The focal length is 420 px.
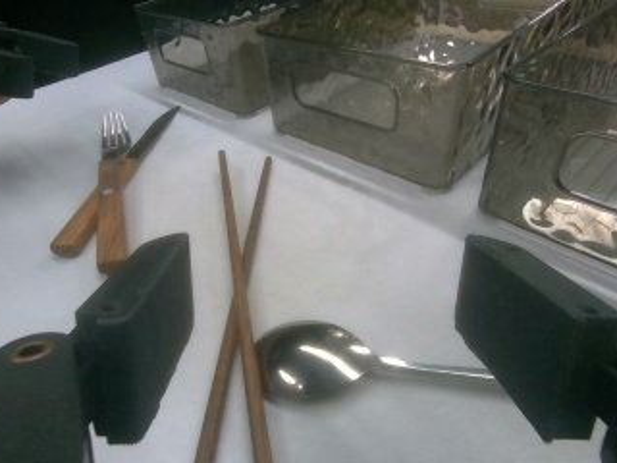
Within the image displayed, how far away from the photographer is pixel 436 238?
0.748 ft

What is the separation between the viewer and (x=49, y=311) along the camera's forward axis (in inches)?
8.19

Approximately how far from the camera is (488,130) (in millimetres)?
261

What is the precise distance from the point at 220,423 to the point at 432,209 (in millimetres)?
162

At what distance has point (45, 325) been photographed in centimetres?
20.2

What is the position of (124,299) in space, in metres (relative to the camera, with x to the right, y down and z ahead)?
(-0.031, 0.012, 0.069)

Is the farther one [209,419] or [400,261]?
[400,261]

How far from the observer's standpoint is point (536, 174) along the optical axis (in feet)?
0.663

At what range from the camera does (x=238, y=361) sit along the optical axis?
180 millimetres

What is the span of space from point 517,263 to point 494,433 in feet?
0.314

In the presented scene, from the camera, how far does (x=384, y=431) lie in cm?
15.4

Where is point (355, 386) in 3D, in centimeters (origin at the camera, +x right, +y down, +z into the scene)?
(1.9, 6.2, 16.8)

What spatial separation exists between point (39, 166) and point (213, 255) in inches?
7.83

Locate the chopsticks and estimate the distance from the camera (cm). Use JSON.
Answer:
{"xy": [236, 290], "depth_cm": 20.3}

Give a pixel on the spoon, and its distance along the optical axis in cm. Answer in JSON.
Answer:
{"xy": [317, 357], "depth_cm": 17.7}

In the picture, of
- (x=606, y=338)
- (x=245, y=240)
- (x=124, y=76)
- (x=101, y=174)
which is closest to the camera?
(x=606, y=338)

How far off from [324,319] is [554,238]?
0.398 ft

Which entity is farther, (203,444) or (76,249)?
(76,249)

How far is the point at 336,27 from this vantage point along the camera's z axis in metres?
0.346
